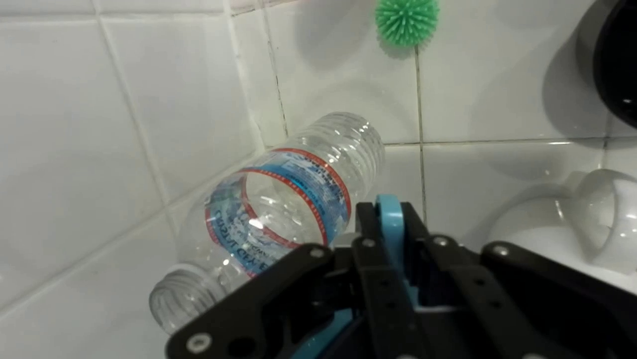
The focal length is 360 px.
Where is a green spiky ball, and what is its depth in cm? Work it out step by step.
Position in the image: (405, 16)
Edges: (376, 23), (436, 23)
Size in the image = 436 − 376 = 60 px
True size ≈ 3.6 cm
Distance from the camera = focal length × true size / size in the image = 360 × 3.6 / 60 = 21.6 cm
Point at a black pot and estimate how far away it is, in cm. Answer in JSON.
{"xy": [607, 36], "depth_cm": 15.8}
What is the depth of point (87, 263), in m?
0.19
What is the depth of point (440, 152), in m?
0.27
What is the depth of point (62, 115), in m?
0.18
